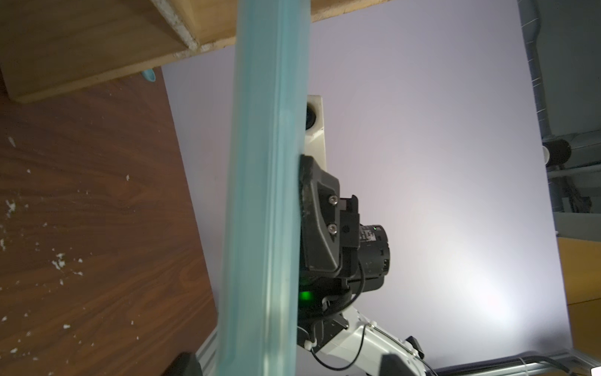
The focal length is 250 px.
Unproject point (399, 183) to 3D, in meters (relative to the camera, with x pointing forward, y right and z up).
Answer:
(0.691, 0.269, 0.006)

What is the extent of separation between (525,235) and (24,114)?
102.5cm

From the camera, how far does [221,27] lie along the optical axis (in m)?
0.270

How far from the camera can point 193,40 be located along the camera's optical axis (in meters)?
0.259

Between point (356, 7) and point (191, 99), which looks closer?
point (356, 7)

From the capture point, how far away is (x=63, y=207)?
302 millimetres

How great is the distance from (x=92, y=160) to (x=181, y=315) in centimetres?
30.8

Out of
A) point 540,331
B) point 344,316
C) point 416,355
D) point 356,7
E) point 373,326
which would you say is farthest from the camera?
point 540,331

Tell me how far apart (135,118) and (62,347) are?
1.248 feet

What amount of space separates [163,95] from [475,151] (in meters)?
0.819

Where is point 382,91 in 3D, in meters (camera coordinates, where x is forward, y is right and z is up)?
(0.700, 0.218, 0.234)

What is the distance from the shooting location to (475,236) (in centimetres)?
68.4

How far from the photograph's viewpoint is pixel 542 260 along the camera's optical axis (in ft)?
2.229

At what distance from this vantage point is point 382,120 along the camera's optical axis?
0.698 metres

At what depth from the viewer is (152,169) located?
1.672 feet

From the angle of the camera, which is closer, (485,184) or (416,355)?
(416,355)

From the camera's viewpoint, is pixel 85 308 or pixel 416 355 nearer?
pixel 85 308

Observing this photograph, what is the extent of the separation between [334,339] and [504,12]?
0.871m

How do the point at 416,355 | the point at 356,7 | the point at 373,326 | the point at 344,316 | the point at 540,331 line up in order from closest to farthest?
the point at 356,7
the point at 344,316
the point at 373,326
the point at 416,355
the point at 540,331

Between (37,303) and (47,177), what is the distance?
13.4 cm

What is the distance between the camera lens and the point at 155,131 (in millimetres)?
555

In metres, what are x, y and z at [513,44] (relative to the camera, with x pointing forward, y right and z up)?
(0.704, 0.556, 0.344)

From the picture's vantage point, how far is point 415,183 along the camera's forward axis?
691 mm
